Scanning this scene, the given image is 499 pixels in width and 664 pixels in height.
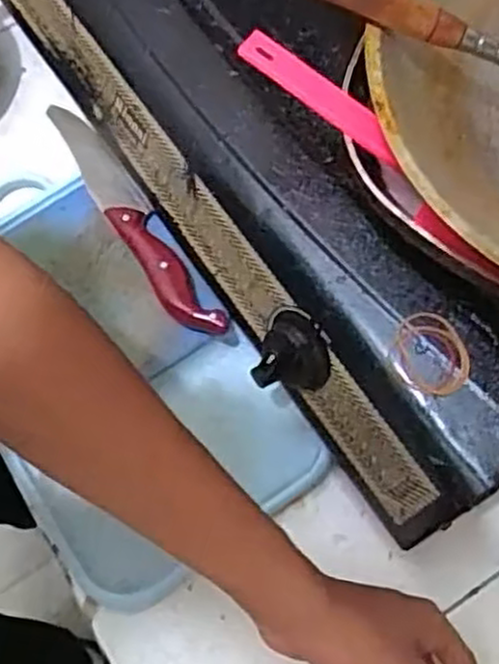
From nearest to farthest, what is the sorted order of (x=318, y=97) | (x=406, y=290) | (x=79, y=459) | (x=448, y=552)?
(x=79, y=459), (x=318, y=97), (x=406, y=290), (x=448, y=552)

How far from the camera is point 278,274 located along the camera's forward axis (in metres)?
0.491

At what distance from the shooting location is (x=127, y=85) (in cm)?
54.3

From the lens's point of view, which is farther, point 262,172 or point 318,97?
point 262,172

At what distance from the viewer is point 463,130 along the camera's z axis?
42.2cm

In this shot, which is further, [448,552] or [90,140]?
[90,140]

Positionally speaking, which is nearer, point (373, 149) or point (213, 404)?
point (373, 149)

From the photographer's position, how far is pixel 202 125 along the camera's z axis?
510 millimetres

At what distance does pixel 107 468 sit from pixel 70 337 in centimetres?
6.5

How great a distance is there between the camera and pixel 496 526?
524 mm

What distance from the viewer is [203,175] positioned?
515 mm

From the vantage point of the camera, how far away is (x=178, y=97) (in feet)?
1.691

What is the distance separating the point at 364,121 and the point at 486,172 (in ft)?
0.246

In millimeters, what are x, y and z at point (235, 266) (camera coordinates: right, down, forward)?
(-8, -45, 521)

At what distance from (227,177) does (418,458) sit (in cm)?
21.8

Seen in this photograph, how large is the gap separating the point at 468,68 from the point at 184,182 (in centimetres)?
20.3

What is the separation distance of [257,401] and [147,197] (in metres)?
0.176

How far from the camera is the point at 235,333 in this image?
571 mm

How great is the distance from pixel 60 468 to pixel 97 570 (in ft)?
0.589

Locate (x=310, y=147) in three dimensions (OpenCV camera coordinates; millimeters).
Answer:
(40, -120, 491)

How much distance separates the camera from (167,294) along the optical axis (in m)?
0.553

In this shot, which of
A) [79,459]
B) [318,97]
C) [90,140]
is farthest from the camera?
[90,140]

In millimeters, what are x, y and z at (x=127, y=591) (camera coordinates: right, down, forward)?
(-80, 171, 520)
